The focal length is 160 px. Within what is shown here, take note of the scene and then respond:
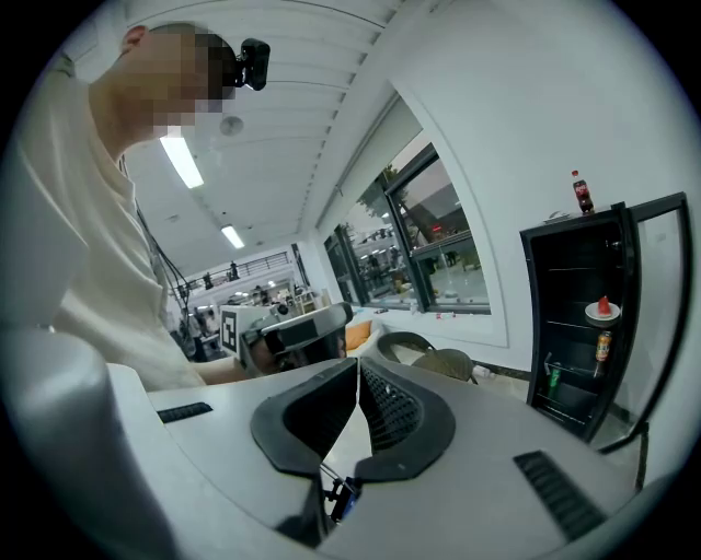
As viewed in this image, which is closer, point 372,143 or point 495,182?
point 495,182

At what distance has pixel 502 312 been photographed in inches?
33.39

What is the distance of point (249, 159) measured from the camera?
1.616 m

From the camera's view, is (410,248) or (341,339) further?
(410,248)

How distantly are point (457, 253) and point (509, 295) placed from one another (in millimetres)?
682

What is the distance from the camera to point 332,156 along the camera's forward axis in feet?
6.656

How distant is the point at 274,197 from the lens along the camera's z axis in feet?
8.685

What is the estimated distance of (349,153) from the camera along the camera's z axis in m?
1.853

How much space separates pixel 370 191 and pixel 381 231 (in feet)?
1.790

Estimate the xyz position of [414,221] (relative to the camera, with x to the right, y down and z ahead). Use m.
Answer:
(0.606, -0.638, 1.681)

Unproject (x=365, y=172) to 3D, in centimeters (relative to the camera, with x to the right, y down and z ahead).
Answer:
(8.7, -139.2, 190.2)

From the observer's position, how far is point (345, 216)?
8.934 ft

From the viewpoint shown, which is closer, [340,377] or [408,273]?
[340,377]

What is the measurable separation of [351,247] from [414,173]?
1.871m

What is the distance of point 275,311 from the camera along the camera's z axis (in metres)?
0.233

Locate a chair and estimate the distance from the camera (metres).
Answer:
(433, 360), 0.960 metres

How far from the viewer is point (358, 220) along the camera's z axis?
2.528m

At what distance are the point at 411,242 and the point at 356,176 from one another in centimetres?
123.0
